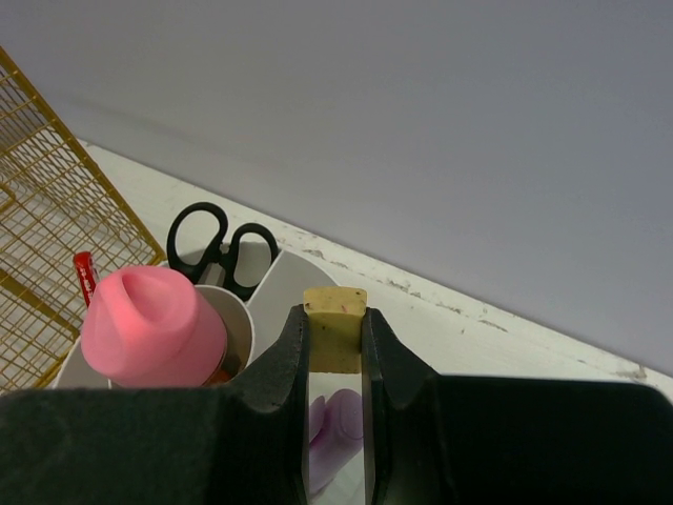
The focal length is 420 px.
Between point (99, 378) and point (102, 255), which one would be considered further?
point (102, 255)

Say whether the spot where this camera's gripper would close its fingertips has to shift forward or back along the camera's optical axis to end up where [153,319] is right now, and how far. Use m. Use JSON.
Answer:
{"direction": "back", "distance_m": 0.020}

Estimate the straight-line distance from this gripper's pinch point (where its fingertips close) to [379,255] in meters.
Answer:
0.173

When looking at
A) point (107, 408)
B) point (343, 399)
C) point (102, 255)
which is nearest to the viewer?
point (107, 408)

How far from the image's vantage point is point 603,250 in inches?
8.21

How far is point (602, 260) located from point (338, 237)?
0.183m

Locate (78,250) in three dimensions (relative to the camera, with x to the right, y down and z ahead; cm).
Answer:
(-23.2, -0.4, 36.1)

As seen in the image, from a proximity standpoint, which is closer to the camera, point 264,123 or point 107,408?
point 107,408

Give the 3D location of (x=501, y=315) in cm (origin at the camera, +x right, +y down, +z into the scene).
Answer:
(10.9, 4.1, 28.2)

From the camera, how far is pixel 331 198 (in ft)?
0.984

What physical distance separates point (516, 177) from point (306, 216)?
0.175 meters

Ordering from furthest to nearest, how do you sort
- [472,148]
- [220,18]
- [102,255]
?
[102,255] → [220,18] → [472,148]

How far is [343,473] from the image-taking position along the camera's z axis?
0.235 metres

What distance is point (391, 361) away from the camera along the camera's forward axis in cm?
9.5

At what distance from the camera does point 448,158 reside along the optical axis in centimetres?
21.9

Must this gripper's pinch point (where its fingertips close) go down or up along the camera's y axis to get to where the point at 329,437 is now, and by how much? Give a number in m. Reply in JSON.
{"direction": "down", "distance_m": 0.037}

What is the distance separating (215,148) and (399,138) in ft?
0.573

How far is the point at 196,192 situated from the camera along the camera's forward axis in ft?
1.283

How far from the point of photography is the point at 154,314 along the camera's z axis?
0.429 feet

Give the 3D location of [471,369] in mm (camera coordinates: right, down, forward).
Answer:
(83, 73, 262)

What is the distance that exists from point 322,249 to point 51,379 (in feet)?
0.664

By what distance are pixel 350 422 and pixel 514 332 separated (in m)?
0.175

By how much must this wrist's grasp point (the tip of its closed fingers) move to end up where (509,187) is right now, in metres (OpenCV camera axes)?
(0.088, -0.058, 0.063)

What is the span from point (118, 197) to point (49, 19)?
0.628ft

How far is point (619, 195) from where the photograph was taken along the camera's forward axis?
0.182 metres

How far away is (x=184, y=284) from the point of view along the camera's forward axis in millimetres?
142

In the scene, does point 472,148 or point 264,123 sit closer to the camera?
point 472,148
